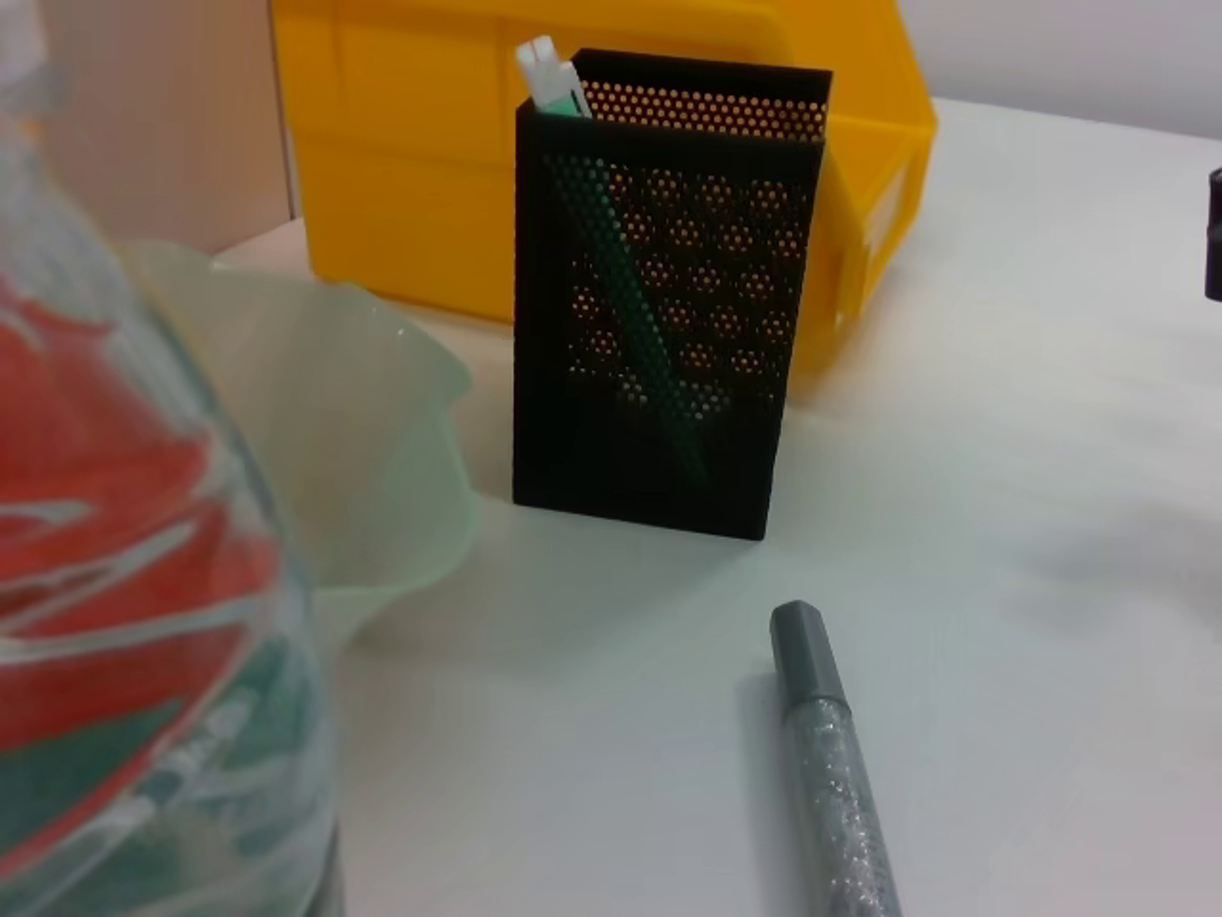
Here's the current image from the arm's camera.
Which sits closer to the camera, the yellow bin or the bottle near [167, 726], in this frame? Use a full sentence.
Of the yellow bin and the bottle near [167, 726], nearest the camera position is the bottle.
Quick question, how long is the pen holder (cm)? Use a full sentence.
In real life, the pen holder is about 13 cm long.
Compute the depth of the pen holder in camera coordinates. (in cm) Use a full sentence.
Along the camera's viewing axis, the pen holder is 28 cm out.
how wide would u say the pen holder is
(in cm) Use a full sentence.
The true width of the pen holder is 7 cm.
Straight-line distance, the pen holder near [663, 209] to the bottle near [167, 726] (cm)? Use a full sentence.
The vector from the pen holder near [663, 209] to the bottle near [167, 726] has a length of 21 cm.
